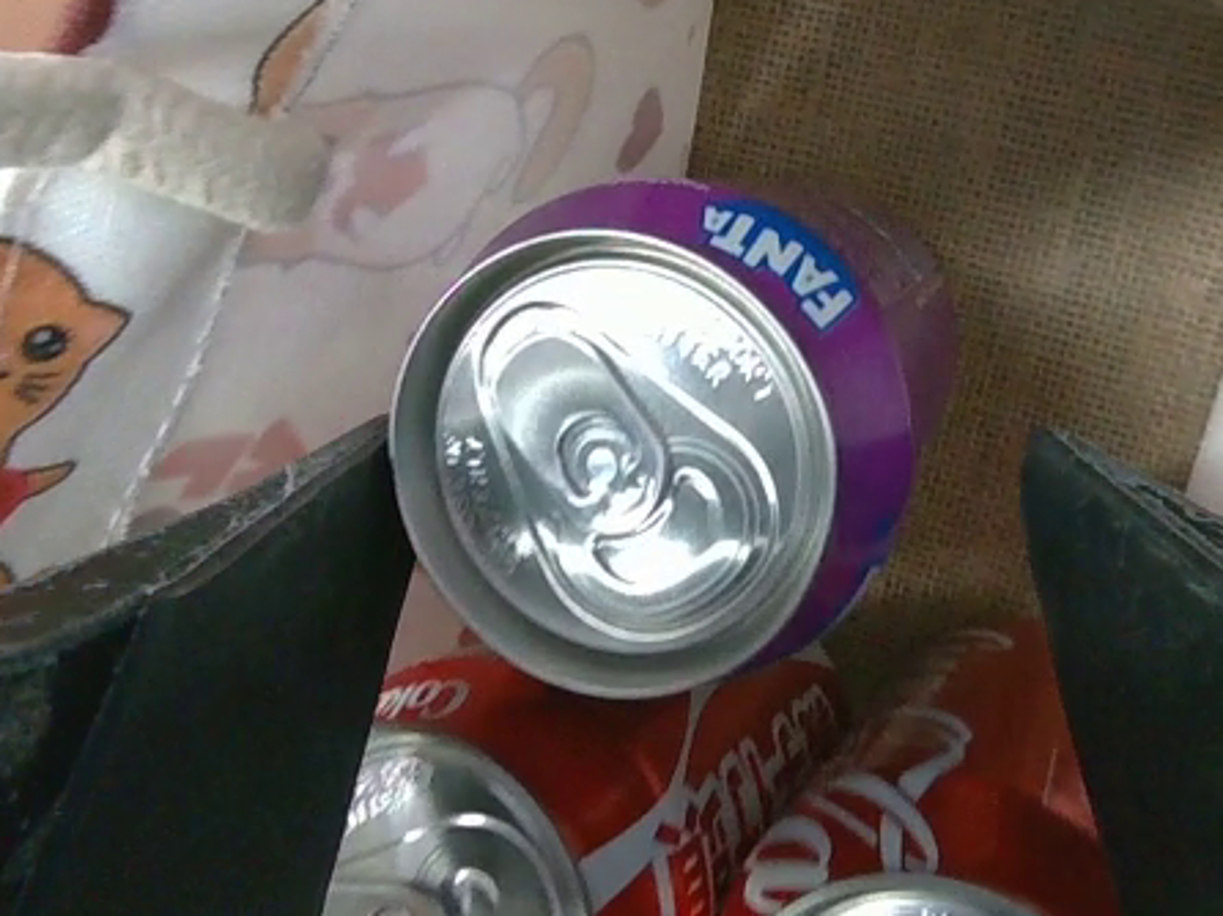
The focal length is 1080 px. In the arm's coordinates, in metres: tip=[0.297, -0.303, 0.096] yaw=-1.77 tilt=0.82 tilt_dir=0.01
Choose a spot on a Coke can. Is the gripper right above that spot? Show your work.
Coke can: at (536, 824)
Where the gripper would land: (740, 452)
Error right in the image ≈ -0.018 m
Error up in the image ≈ -0.040 m
Image right, in the arm's axes = (cos(yaw), sin(yaw)) = (cos(-1.77), sin(-1.77)) = (-0.198, -0.980)
Image up, in the arm's axes = (-sin(yaw), cos(yaw)) = (0.980, -0.198)
Move = error right × image right + error up × image up = -0.018 × (-0.198, -0.980) + (-0.040) × (0.980, -0.198) = (-0.036, 0.026) m
New position = tip + move = (0.297, -0.303) + (-0.036, 0.026) = (0.261, -0.277) m
Distance to move = √((-0.036)² + 0.026²) = 0.044 m
Lined up (within 0.02 m)? 0.044 ≥ 0.02, so no
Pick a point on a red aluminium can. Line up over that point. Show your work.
Red aluminium can: at (958, 788)
Where the gripper would land: (740, 452)
Error right in the image ≈ 0.030 m
Error up in the image ≈ -0.039 m
Image right, in the arm's axes = (cos(yaw), sin(yaw)) = (cos(-1.77), sin(-1.77)) = (-0.198, -0.980)
Image up, in the arm's axes = (-sin(yaw), cos(yaw)) = (0.980, -0.198)
Move = error right × image right + error up × image up = 0.030 × (-0.198, -0.980) + (-0.039) × (0.980, -0.198) = (-0.044, -0.022) m
New position = tip + move = (0.297, -0.303) + (-0.044, -0.022) = (0.253, -0.325) m
Distance to move = √((-0.044)² + (-0.022)²) = 0.049 m
Lined up to begin with (within 0.02 m)? 0.049 ≥ 0.02, so no
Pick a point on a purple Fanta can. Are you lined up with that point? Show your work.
Purple Fanta can: at (670, 404)
Where the gripper would land: (740, 452)
Error right in the image ≈ 0.000 m
Error up in the image ≈ 0.012 m
Image right, in the arm's axes = (cos(yaw), sin(yaw)) = (cos(-1.77), sin(-1.77)) = (-0.198, -0.980)
Image up, in the arm's axes = (-sin(yaw), cos(yaw)) = (0.980, -0.198)
Move = error right × image right + error up × image up = 0.000 × (-0.198, -0.980) + 0.012 × (0.980, -0.198) = (0.012, -0.002) m
New position = tip + move = (0.297, -0.303) + (0.012, -0.002) = (0.309, -0.305) m
Distance to move = √(0.012² + (-0.002)²) = 0.012 m
Lined up (within 0.02 m)? 0.012 < 0.02, so yes
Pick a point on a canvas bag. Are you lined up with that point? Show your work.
Canvas bag: at (1054, 42)
Where the gripper would land: (740, 452)
Error right in the image ≈ 0.045 m
Error up in the image ≈ 0.067 m
Image right, in the arm's axes = (cos(yaw), sin(yaw)) = (cos(-1.77), sin(-1.77)) = (-0.198, -0.980)
Image up, in the arm's axes = (-sin(yaw), cos(yaw)) = (0.980, -0.198)
Move = error right × image right + error up × image up = 0.045 × (-0.198, -0.980) + 0.067 × (0.980, -0.198) = (0.057, -0.057) m
New position = tip + move = (0.297, -0.303) + (0.057, -0.057) = (0.354, -0.360) m
Distance to move = √(0.057² + (-0.057)²) = 0.081 m
Lined up (within 0.02 m)? 0.081 ≥ 0.02, so no
